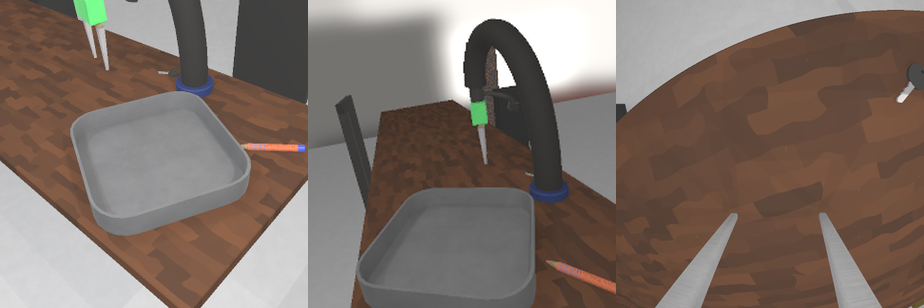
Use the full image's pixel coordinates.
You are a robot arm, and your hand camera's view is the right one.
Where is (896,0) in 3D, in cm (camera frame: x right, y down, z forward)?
(85.8, -114.9, 73.5)

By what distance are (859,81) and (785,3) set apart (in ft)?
3.764

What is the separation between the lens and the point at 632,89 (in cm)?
109.4

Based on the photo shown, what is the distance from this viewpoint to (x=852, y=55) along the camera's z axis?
135 millimetres

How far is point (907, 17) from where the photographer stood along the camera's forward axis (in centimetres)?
11.4

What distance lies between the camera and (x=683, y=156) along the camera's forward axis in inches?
6.79

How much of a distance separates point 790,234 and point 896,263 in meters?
0.169

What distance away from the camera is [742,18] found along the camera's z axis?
918 mm

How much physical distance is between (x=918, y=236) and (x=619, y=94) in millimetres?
1876

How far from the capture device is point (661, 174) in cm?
18.1

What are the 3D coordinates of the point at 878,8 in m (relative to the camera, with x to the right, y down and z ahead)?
(0.685, -1.013, 0.784)

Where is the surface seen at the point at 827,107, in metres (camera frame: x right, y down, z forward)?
(0.050, -0.041, 0.148)

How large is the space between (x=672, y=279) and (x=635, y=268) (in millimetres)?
102

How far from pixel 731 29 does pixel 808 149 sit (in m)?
1.143

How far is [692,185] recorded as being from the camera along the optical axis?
0.178 meters

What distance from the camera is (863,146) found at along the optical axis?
0.496 feet

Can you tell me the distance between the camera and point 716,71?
15.1 centimetres

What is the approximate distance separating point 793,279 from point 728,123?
8.02 inches
